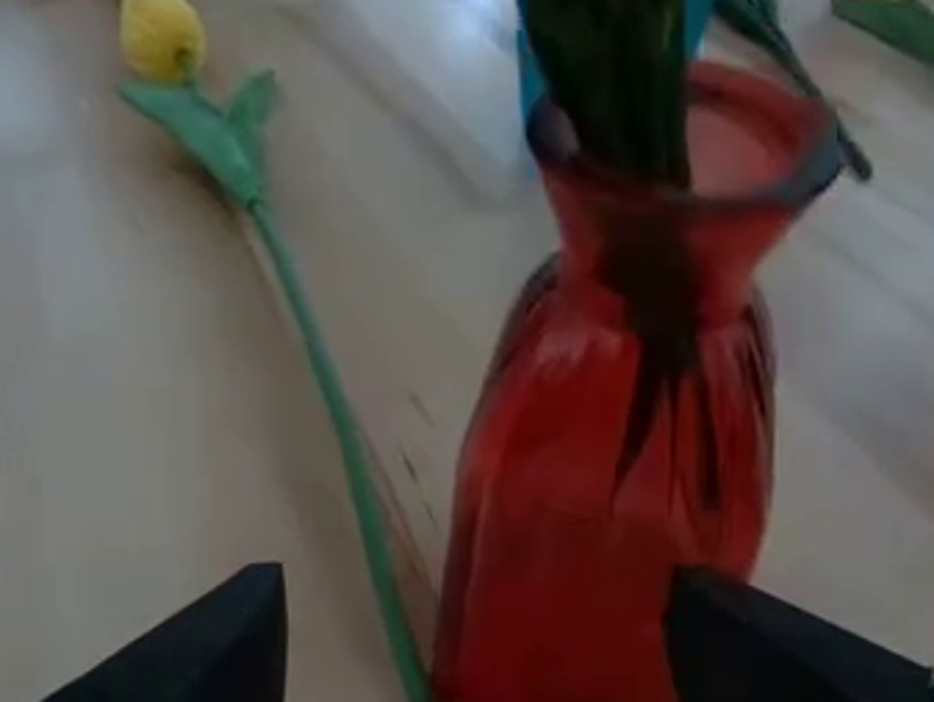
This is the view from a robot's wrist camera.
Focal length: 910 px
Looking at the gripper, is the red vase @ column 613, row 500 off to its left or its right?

Right

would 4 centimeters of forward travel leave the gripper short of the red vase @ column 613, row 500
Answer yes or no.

No

